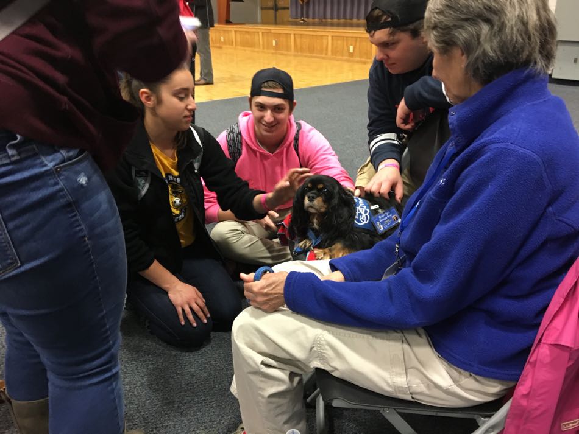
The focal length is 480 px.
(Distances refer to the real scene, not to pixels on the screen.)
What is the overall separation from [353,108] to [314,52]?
5815 mm

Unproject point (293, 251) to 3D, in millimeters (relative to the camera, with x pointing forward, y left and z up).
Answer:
(2154, -18, -152)

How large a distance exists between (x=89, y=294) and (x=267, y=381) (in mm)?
471

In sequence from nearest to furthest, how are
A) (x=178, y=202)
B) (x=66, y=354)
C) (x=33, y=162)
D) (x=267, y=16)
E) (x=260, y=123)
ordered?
(x=33, y=162)
(x=66, y=354)
(x=178, y=202)
(x=260, y=123)
(x=267, y=16)

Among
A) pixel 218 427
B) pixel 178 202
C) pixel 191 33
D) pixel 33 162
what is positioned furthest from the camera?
pixel 178 202

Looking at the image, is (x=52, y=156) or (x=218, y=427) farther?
(x=218, y=427)

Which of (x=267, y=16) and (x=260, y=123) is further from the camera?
(x=267, y=16)

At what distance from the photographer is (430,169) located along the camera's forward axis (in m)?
1.16

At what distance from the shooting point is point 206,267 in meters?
2.10

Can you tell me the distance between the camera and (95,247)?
2.79 ft

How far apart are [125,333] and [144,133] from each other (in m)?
0.84

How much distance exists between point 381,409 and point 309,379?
537 mm

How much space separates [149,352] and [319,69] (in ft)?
26.2

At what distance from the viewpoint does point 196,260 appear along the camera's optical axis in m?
2.13

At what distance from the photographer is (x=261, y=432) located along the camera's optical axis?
1.20m

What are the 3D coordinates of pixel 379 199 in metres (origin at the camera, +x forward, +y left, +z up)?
(2.01, -0.37, 0.07)

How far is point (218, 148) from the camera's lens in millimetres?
2062

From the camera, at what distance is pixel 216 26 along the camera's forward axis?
13.7 m

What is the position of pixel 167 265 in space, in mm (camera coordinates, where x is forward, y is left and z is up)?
(1977, 498, -199)

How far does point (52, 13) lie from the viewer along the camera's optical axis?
0.75 m

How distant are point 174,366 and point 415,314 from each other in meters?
1.14

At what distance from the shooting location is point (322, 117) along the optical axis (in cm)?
538
